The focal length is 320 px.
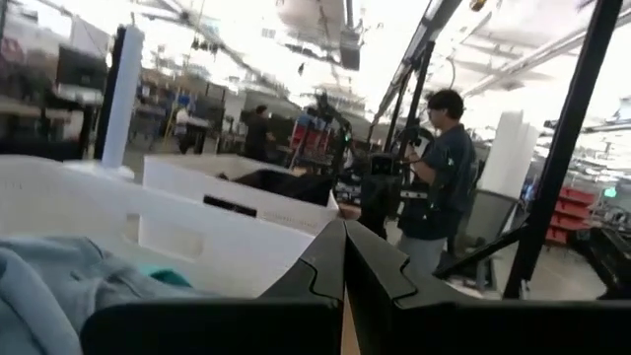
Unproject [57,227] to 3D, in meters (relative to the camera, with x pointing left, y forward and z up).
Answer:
(0.256, 0.311, -0.046)

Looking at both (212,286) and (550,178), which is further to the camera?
(550,178)

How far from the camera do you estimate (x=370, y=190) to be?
1.926ft

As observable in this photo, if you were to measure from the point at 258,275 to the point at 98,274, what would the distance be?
0.419 feet

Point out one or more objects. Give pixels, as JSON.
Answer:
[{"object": "table", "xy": [318, 159]}]

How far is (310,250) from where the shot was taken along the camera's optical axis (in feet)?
0.258

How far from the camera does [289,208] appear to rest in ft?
1.440

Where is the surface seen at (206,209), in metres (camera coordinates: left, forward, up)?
(0.103, 0.296, -0.027)

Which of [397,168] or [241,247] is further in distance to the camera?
[397,168]

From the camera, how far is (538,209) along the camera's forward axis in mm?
741

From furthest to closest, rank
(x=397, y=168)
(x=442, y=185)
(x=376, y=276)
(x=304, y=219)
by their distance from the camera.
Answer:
(x=442, y=185), (x=397, y=168), (x=304, y=219), (x=376, y=276)

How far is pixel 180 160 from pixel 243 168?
0.232m

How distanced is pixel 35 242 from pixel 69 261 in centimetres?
2.3

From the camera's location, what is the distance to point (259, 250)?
0.967 ft

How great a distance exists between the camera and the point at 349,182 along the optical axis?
25.05 inches

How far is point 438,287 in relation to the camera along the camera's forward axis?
6.2 centimetres

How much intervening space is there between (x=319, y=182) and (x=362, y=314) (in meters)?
0.591

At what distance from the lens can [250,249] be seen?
295 mm
